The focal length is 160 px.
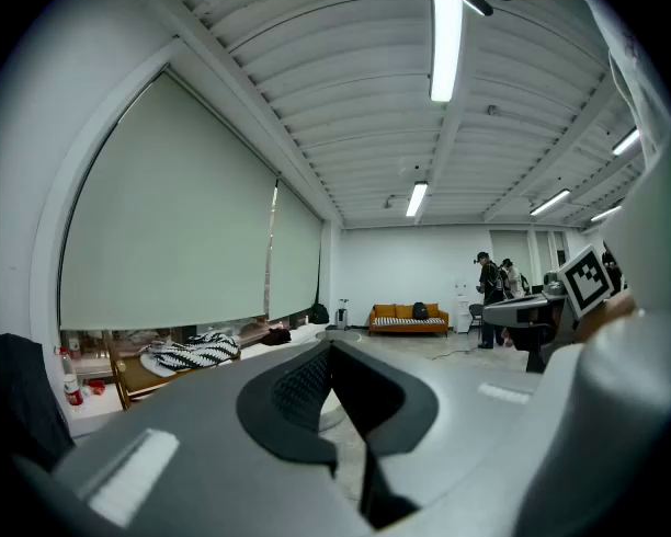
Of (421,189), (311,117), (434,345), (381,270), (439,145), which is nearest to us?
(311,117)

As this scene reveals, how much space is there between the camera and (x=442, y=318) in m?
3.27

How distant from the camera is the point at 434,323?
312.5 centimetres

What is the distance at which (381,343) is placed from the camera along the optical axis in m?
3.05

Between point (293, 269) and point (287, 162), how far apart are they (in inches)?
57.80

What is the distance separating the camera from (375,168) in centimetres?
227.1

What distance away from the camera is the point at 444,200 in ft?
9.86

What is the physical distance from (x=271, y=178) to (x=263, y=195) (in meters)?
0.31

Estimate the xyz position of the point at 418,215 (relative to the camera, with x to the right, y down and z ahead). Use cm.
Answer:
(190.5, -120.6, 347.8)

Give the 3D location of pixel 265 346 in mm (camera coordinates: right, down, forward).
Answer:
(-768, 883, 1675)

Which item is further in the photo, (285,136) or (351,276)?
(351,276)

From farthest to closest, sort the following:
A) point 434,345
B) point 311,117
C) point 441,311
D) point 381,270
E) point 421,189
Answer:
point 381,270 > point 441,311 > point 434,345 > point 421,189 > point 311,117

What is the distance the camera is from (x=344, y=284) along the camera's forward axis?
4319mm

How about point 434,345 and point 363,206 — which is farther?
point 363,206

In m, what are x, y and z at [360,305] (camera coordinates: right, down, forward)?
(0.628, 0.940, 4.163)

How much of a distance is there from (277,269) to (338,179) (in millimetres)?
1809

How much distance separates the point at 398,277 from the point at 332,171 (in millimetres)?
2905

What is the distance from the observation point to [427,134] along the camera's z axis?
151.5cm

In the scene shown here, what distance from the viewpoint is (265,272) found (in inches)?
70.51

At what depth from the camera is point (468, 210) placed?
3342mm

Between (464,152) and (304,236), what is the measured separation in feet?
9.15

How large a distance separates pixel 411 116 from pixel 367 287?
3565 mm
